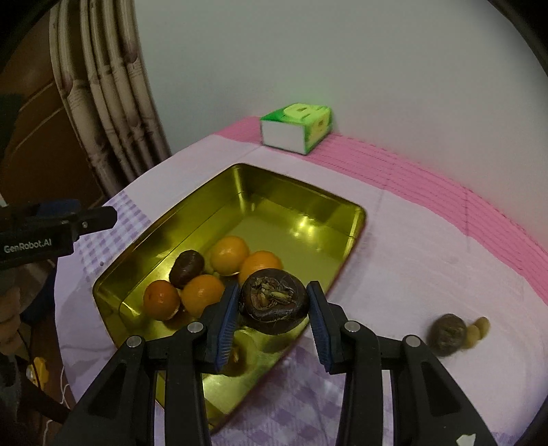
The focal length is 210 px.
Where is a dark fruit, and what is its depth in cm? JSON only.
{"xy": [274, 302], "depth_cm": 10.2}
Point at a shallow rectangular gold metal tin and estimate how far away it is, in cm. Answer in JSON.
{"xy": [312, 228], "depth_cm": 23.8}
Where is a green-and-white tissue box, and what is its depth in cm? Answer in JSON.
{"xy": [295, 127], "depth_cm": 32.4}
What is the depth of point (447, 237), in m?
0.212
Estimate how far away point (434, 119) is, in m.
0.253
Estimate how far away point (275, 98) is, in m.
0.444
